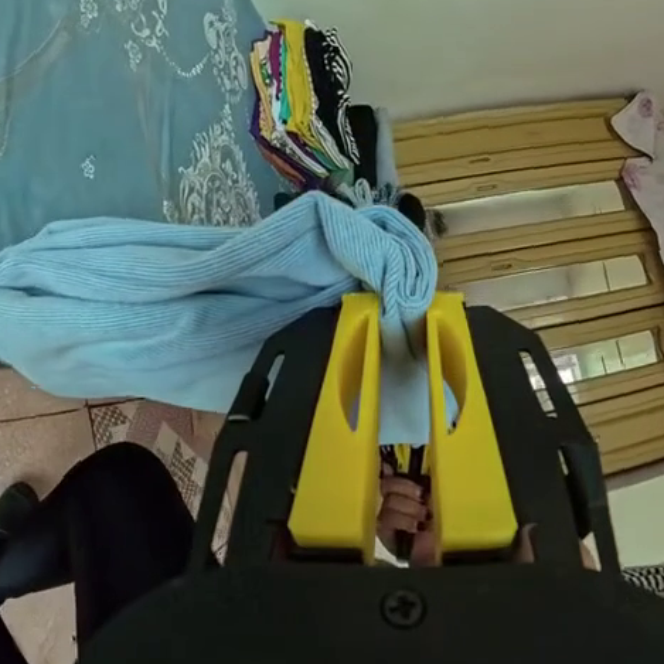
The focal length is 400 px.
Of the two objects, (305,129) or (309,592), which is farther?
(305,129)

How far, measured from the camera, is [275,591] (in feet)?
0.17

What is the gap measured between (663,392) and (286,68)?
1885mm

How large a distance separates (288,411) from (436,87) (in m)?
1.86

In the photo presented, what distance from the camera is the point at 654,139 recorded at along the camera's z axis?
144.6 centimetres

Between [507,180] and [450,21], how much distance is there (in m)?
0.75

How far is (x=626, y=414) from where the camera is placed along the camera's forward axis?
136.6 cm

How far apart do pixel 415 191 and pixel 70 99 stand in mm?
1513

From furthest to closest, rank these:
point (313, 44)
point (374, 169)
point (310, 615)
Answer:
point (374, 169), point (313, 44), point (310, 615)

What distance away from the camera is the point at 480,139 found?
1637 millimetres

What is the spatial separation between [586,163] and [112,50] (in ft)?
6.28

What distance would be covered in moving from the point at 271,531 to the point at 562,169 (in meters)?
1.99

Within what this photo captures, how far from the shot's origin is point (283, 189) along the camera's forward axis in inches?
46.16

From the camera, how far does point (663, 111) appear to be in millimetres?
1590

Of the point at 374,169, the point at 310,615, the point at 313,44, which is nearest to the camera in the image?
the point at 310,615

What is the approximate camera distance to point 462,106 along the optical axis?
1.67m

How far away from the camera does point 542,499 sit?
0.207 ft

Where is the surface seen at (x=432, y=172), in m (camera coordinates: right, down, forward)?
(0.441, -0.725, 1.672)

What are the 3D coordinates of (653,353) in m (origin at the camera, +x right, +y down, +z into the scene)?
(1.393, 0.114, 1.373)

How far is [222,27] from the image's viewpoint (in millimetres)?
803

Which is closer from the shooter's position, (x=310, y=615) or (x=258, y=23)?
(x=310, y=615)

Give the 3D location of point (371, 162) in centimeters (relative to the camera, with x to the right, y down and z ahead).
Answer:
(12.5, -58.7, 130.1)
